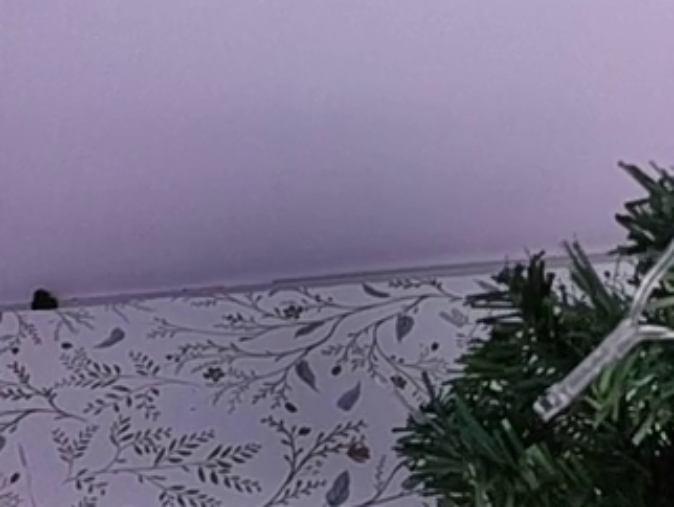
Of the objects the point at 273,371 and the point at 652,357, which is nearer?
the point at 652,357

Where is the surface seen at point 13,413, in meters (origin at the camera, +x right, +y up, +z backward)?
(-0.246, -0.116, -0.494)

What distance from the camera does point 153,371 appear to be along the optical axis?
538 mm

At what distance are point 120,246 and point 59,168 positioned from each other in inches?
3.54

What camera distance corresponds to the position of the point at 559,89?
0.57 m

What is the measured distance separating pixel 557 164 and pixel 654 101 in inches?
4.31

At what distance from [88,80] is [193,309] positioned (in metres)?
0.21

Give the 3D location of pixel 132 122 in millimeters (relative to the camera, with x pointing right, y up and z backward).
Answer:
(-154, 96, -515)

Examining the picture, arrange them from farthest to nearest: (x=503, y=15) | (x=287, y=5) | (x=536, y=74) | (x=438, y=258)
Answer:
1. (x=438, y=258)
2. (x=536, y=74)
3. (x=503, y=15)
4. (x=287, y=5)

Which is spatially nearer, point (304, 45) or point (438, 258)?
point (304, 45)

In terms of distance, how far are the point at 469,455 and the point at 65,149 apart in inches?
16.96

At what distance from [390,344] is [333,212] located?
123mm

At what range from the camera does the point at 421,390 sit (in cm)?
54.6

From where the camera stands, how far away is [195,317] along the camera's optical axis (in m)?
0.59

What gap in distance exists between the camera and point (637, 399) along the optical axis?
5.99 inches

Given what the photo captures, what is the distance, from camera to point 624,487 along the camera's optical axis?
0.17 m

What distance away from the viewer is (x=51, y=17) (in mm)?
448

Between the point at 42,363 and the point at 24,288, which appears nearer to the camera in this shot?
the point at 42,363

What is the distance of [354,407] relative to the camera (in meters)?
0.53

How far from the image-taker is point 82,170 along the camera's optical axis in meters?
0.53

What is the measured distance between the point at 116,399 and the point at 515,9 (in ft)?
1.39

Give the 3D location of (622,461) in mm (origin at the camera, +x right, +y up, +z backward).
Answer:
(76, -57, -175)

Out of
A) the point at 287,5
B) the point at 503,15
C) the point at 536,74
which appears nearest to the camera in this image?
the point at 287,5
